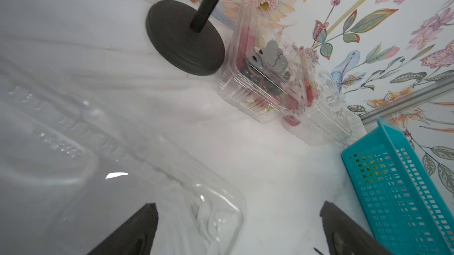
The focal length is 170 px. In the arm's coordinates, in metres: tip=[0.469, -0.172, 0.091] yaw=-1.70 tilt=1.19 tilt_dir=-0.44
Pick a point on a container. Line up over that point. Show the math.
Container: pixel (86, 165)
Going straight down, the gripper lands at: (184, 224)
Offset right in the picture ≈ -0.080 m
Offset up in the picture ≈ 0.030 m
Picture right, in the arm's axes = (cos(yaw), sin(yaw)) = (cos(-1.70), sin(-1.70)) = (-0.129, -0.992)
Picture up, in the arm's axes = (-sin(yaw), cos(yaw)) = (0.992, -0.129)
Move = offset right * picture right + offset up * picture up = -0.080 * (-0.129, -0.992) + 0.030 * (0.992, -0.129) = (0.040, 0.075) m
Goal = tip + move = (0.469, -0.172) + (0.040, 0.075) = (0.509, -0.097) m
Length of the move = sqrt(0.040^2 + 0.075^2) = 0.085 m
Lined up already (within 0.02 m)? 0.085 >= 0.02, so no
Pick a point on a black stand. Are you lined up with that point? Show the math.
Black stand: pixel (185, 38)
Going straight down, the gripper lands at: (184, 224)
Offset right in the picture ≈ -0.045 m
Offset up in the picture ≈ 0.189 m
Picture right, in the arm's axes = (cos(yaw), sin(yaw)) = (cos(-1.70), sin(-1.70)) = (-0.129, -0.992)
Picture up, in the arm's axes = (-sin(yaw), cos(yaw)) = (0.992, -0.129)
Move = offset right * picture right + offset up * picture up = -0.045 * (-0.129, -0.992) + 0.189 * (0.992, -0.129) = (0.193, 0.020) m
Goal = tip + move = (0.469, -0.172) + (0.193, 0.020) = (0.662, -0.152) m
Length of the move = sqrt(0.193^2 + 0.020^2) = 0.194 m
Lined up (within 0.02 m)? 0.194 >= 0.02, so no
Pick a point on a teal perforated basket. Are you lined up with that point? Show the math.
Teal perforated basket: pixel (414, 226)
Going straight down, the gripper lands at: (184, 224)
Offset right in the picture ≈ 0.362 m
Offset up in the picture ≈ 0.010 m
Picture right, in the arm's axes = (cos(yaw), sin(yaw)) = (cos(-1.70), sin(-1.70)) = (-0.129, -0.992)
Picture up, in the arm's axes = (-sin(yaw), cos(yaw)) = (0.992, -0.129)
Move = offset right * picture right + offset up * picture up = 0.362 * (-0.129, -0.992) + 0.010 * (0.992, -0.129) = (-0.037, -0.360) m
Goal = tip + move = (0.469, -0.172) + (-0.037, -0.360) = (0.432, -0.532) m
Length of the move = sqrt((-0.037)^2 + (-0.360)^2) = 0.362 m
Lined up (within 0.02 m)? 0.362 >= 0.02, so no
